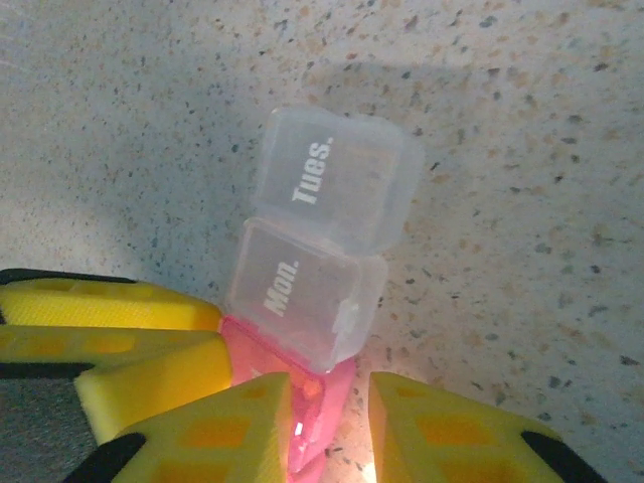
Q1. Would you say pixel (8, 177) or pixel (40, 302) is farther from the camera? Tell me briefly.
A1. Of pixel (8, 177) and pixel (40, 302), the more remote from the camera is pixel (8, 177).

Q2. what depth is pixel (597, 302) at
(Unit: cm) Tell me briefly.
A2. Pixel (597, 302) sits 7.8 centimeters from the camera.

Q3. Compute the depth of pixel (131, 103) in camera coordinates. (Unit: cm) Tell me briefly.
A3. In this image, the depth of pixel (131, 103) is roughly 18.7 centimeters.

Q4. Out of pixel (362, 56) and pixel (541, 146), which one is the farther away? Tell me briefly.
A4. Between pixel (362, 56) and pixel (541, 146), the object deeper in the scene is pixel (362, 56).

